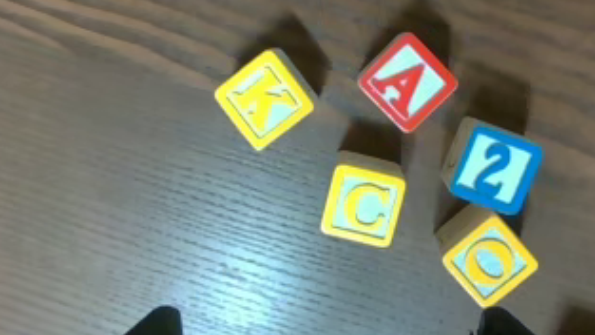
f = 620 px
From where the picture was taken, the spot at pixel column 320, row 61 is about 10.7 inches away.
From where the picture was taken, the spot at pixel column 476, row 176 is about 9.7 inches away.
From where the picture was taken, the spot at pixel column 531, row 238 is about 11.0 inches away.
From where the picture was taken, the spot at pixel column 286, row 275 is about 11.6 inches away.
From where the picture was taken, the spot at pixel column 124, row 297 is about 12.0 inches away.
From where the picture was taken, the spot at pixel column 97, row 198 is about 11.6 inches away.
